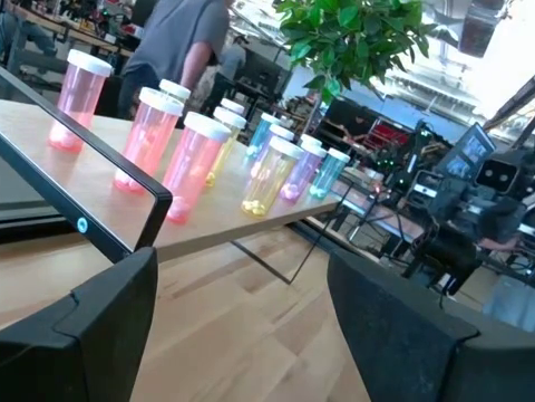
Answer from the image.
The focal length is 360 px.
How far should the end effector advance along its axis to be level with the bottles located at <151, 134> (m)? 0.115 metres
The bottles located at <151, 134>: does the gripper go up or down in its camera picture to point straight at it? up
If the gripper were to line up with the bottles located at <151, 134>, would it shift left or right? left
